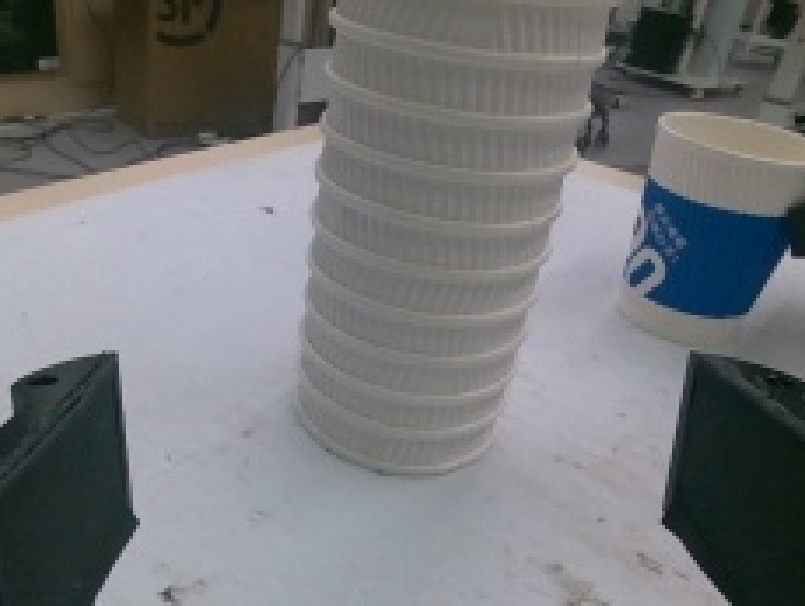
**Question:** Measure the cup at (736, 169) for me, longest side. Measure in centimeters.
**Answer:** 10.9 centimeters

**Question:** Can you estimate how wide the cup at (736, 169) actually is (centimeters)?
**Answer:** 6.3 centimeters

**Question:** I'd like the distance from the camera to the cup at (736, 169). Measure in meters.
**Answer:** 0.314 meters

